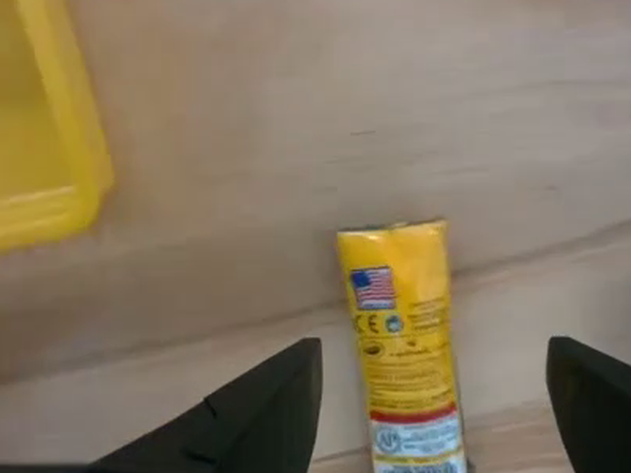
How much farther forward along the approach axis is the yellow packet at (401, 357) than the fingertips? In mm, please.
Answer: approx. 48 mm
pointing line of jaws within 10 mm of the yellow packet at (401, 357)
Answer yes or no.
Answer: no
